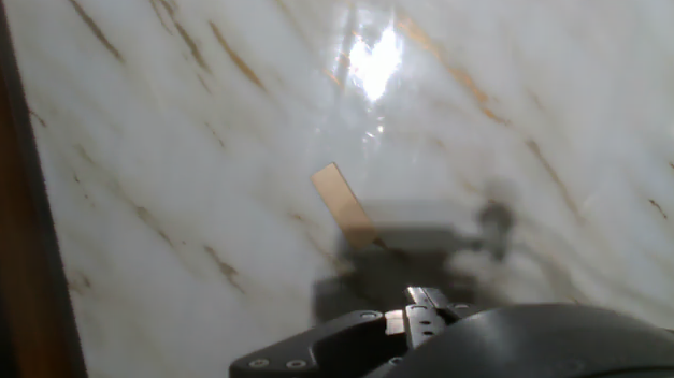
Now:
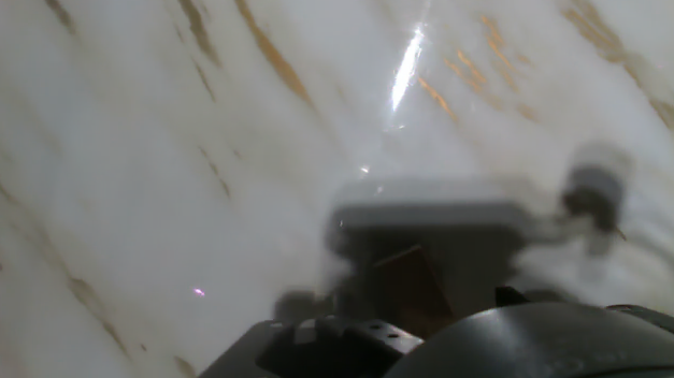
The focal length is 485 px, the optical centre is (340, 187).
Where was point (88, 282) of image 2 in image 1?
[147, 208]
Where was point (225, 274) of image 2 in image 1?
[227, 193]
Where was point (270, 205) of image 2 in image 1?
[248, 150]
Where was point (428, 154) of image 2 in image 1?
[333, 111]
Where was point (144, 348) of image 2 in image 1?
[184, 242]
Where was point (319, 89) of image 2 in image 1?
[269, 81]
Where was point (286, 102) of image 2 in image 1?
[251, 90]
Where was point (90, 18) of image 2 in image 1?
[132, 53]
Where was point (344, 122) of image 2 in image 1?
[285, 98]
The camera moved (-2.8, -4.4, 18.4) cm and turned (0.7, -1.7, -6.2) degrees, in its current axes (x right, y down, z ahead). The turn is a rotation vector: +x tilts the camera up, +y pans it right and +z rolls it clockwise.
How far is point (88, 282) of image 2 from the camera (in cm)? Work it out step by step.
In image 1: (147, 208)
Lens distortion: small
Corrected for the turn = (147, 208) rotated by (-0.7, 1.7, 6.2) degrees = (162, 194)
Parallax in y = 194 - 282 = -88 px
Pixels from centre = 194 - 187 = 7 px
Depth = (focal length × move down - pixels from centre × move ahead) / parallax = (485 × (-4.4) - 7 × 18.4) / (-88) = (-2134 - 128.8) / (-88) = -2262.8 / (-88) = 25.7 cm
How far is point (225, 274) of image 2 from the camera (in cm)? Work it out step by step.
In image 1: (227, 193)
Lens distortion: small
Corrected for the turn = (227, 193) rotated by (-0.7, 1.7, 6.2) degrees = (242, 187)
Parallax in y = 187 - 274 = -87 px
Pixels from centre = 187 - 187 = 0 px
Depth = (focal length × move down - pixels from centre × move ahead) / parallax = (485 × (-4.4) - 0 × 18.4) / (-87) = (-2134 - 0) / (-87) = -2134 / (-87) = 24.5 cm
